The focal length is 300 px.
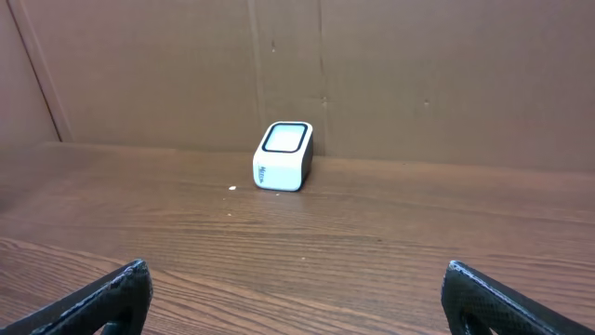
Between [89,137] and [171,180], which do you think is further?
[89,137]

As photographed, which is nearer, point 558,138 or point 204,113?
point 558,138

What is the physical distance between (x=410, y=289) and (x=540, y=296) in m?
0.126

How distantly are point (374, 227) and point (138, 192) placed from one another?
0.438m

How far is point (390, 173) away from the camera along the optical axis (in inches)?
22.43

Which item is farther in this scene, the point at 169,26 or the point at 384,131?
the point at 169,26

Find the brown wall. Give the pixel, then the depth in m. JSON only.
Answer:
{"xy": [419, 75], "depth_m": 0.551}

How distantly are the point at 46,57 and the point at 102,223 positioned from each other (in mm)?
639

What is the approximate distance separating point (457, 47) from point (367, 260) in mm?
400

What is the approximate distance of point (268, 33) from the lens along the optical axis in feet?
1.991

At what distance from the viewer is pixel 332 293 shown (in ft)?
1.062

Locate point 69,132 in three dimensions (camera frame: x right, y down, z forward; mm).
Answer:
(-691, -103, 915)

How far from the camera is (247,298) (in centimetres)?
32.7

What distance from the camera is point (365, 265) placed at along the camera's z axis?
1.173 feet

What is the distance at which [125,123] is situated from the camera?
82.5cm

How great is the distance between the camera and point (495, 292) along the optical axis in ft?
0.233

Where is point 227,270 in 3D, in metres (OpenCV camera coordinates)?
(-0.082, 0.127, 0.368)

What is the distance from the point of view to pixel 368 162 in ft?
2.035
